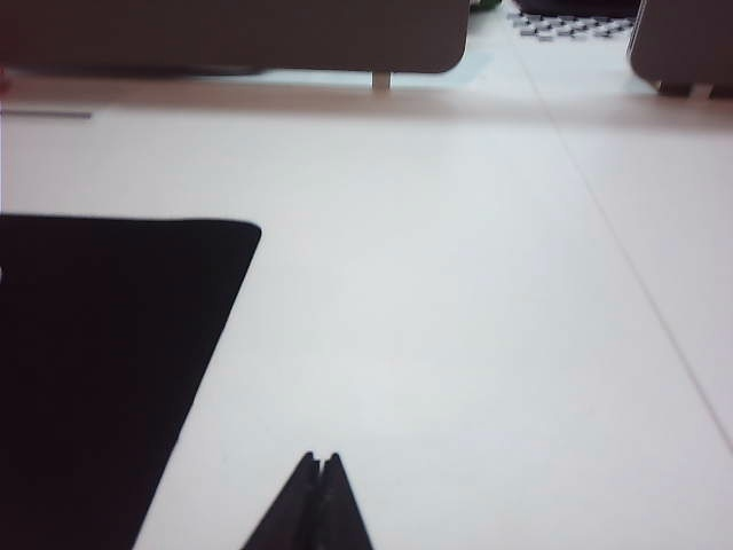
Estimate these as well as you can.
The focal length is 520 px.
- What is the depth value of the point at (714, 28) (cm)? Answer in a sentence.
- From the look of it, the point at (714, 28) is 60.1 centimeters from the camera.
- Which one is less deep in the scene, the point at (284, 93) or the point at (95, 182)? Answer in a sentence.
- In the depth comparison of the point at (284, 93) and the point at (95, 182), the closer one is the point at (95, 182).
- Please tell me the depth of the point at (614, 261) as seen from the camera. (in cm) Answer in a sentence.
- Looking through the camera, the point at (614, 261) is about 38.0 centimeters away.
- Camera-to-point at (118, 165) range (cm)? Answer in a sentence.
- In this image, the depth of the point at (118, 165) is roughly 49.2 centimeters.
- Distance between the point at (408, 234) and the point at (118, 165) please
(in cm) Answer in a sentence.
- The segment joining the point at (408, 234) and the point at (118, 165) has a length of 28.9 centimeters.
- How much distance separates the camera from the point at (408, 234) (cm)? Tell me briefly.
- The point at (408, 234) is at a depth of 40.6 centimeters.
